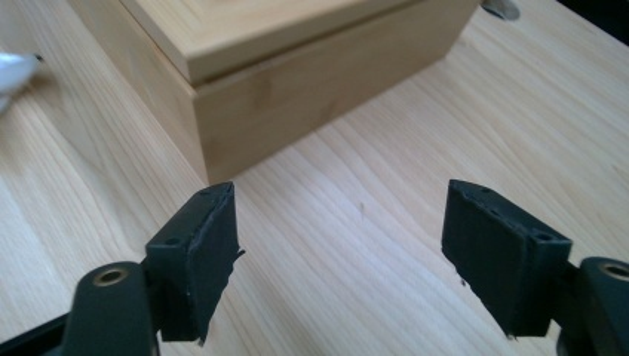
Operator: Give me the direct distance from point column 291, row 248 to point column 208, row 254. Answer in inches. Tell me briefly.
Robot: The real-world distance between point column 291, row 248 and point column 208, row 254 is approximately 4.0 in.
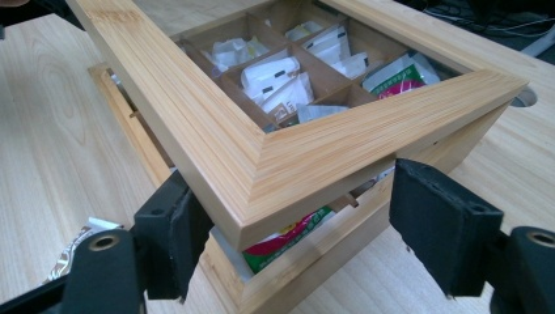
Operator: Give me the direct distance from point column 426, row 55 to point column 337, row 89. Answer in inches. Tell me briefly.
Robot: The real-world distance between point column 426, row 55 and point column 337, row 89 is approximately 3.5 in.
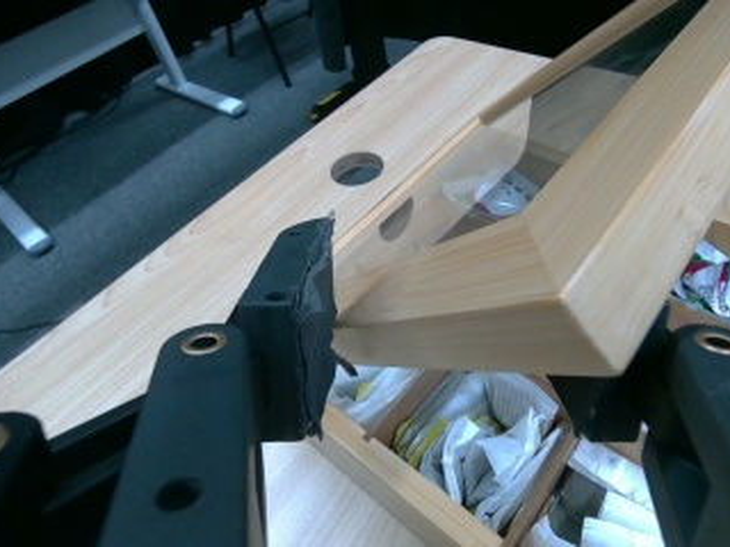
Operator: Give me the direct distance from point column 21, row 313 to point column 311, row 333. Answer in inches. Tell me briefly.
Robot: The real-world distance between point column 21, row 313 and point column 311, row 333 is approximately 62.2 in.
